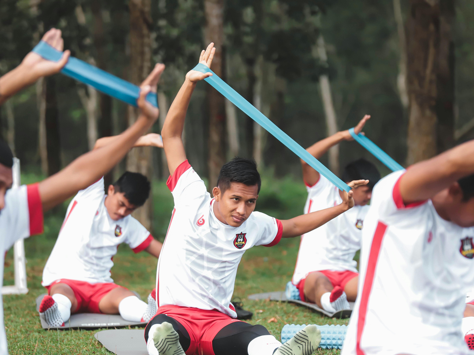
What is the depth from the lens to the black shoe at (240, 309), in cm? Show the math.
Edge pixels: (232, 298), (249, 319)
True size across the line of sight ≈ 29.7 cm
Size in the image = sqrt((249 - 232)^2 + (319 - 298)^2) = 27 px
Focal length ≈ 560 px
Depth = focal length * true size / size in the image = 560 * 29.7 / 27 = 616.0 cm
